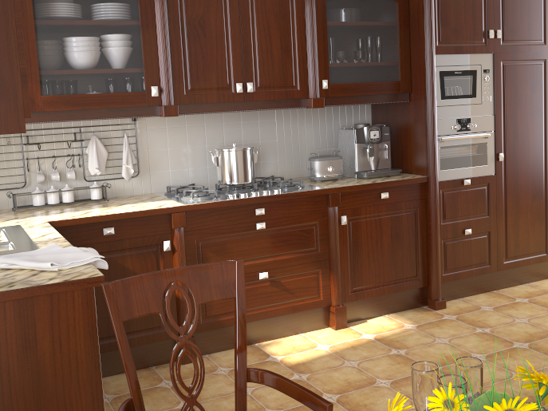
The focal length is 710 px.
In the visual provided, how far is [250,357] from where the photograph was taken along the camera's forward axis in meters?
3.67

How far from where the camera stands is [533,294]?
4428 millimetres

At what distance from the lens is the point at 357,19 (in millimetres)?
4020

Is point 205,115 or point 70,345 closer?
point 70,345

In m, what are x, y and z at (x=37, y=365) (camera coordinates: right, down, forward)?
(-0.70, 0.47, 2.12)

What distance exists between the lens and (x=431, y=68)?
4.04 m

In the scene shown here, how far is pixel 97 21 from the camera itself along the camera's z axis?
3412 millimetres

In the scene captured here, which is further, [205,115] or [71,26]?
[205,115]

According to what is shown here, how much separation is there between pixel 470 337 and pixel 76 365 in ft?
7.52

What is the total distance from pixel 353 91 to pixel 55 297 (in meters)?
2.41

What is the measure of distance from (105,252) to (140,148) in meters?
0.81

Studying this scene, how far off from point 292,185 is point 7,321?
2.12m

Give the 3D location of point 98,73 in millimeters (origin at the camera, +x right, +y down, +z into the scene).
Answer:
(-850, -639, 3444)

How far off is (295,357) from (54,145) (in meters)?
1.71

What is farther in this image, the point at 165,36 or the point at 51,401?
the point at 165,36

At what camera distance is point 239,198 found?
367cm

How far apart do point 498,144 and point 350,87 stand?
1097mm

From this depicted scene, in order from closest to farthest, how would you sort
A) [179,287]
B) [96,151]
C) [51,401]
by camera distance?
1. [179,287]
2. [51,401]
3. [96,151]

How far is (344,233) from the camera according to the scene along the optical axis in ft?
13.1

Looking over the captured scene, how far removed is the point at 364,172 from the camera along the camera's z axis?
4187 mm

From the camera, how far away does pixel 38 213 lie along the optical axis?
354 cm

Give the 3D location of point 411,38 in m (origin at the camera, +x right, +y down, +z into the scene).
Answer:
(0.82, -1.00, 4.17)

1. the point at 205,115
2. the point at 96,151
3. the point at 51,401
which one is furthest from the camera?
the point at 205,115
